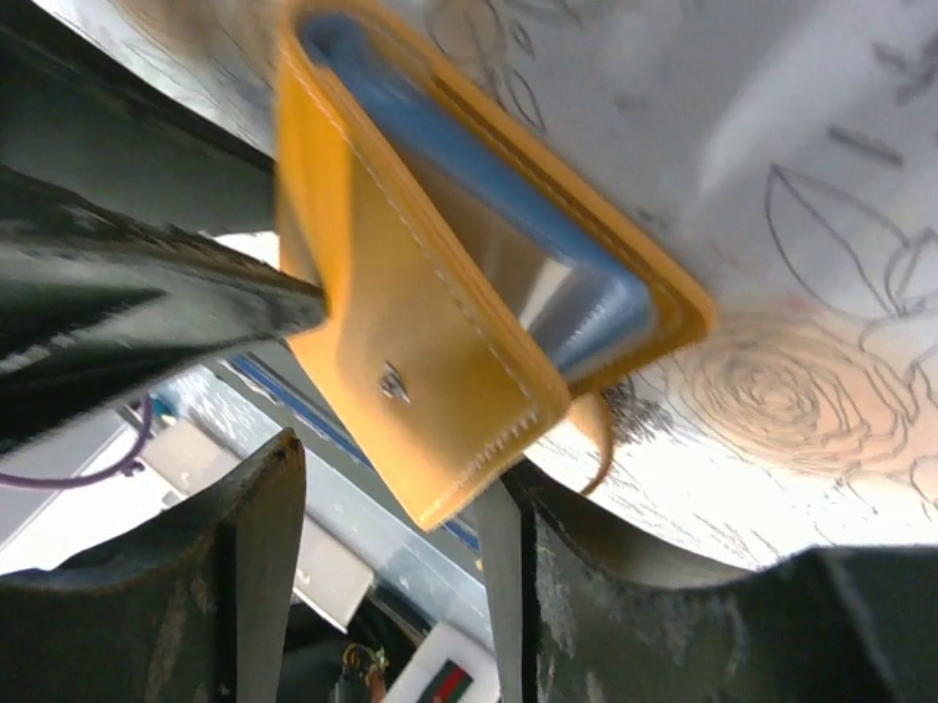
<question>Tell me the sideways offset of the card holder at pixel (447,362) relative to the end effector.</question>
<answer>10mm right</answer>
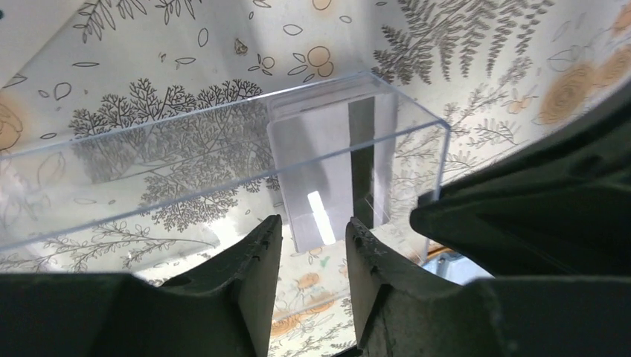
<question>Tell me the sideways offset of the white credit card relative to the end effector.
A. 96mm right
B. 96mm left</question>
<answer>B</answer>
